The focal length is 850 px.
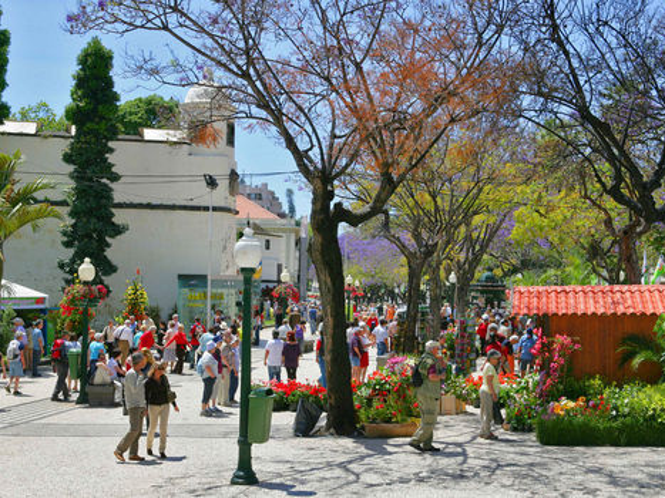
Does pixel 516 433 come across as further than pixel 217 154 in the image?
No

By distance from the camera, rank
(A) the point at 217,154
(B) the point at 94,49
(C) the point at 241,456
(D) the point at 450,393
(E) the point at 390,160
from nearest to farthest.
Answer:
1. (C) the point at 241,456
2. (E) the point at 390,160
3. (D) the point at 450,393
4. (B) the point at 94,49
5. (A) the point at 217,154

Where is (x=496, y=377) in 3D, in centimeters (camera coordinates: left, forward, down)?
(-272, 1399, 214)

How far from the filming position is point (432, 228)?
86.6ft

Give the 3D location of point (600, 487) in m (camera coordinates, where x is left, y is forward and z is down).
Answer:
(-3.14, 9.85, 2.80)

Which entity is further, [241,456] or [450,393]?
[450,393]

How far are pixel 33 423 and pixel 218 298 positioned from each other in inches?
973

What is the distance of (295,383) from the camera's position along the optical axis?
17.3 metres

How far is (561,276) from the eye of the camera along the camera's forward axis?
54.4 meters

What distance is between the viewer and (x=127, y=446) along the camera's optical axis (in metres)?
11.6

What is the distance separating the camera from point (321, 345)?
1959 centimetres

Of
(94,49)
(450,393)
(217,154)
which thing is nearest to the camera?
(450,393)

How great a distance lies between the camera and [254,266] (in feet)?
36.7

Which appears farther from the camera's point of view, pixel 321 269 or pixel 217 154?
pixel 217 154

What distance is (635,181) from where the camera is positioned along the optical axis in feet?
45.6

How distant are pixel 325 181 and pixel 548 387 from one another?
5405 millimetres

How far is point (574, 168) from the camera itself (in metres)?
20.0

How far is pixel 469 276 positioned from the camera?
33.3 meters

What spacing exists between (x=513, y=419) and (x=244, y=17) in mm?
8150

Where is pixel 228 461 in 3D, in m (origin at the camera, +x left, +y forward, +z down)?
(1.43, 11.72, 2.94)

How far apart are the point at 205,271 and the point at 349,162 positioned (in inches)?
1198

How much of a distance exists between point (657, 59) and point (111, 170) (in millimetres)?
29352

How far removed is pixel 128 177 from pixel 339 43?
30.2 metres
